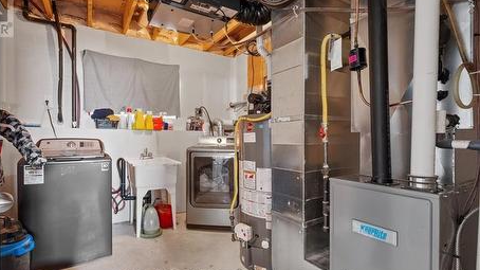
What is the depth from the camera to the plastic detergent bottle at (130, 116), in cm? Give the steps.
Edge pixels: (130, 107), (130, 129)
Actual size across the view ≈ 29.7 cm
Apparent size = 129 - 107 = 22 px
Focal length ≈ 260 px
Depth = focal length × actual size / apparent size = 260 × 29.7 / 22 = 351.0 cm
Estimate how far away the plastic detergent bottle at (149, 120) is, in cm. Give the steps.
Edge pixels: (148, 111), (148, 130)
Actual size across the view ≈ 25.3 cm
Apparent size = 130 - 111 = 19 px
Depth = focal length × actual size / apparent size = 260 × 25.3 / 19 = 346.2 cm
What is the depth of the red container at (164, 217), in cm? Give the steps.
Edge pixels: (162, 203), (166, 228)
Actual size across the view ≈ 31.9 cm
Apparent size = √((166 - 162)² + (228 - 203)²) = 25 px
Depth = focal length × actual size / apparent size = 260 × 31.9 / 25 = 331.8 cm
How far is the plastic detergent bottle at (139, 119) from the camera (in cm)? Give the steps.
Edge pixels: (138, 109), (138, 130)
Actual size across the view ≈ 27.7 cm
Apparent size = 130 - 109 = 21 px
Depth = focal length × actual size / apparent size = 260 × 27.7 / 21 = 343.0 cm
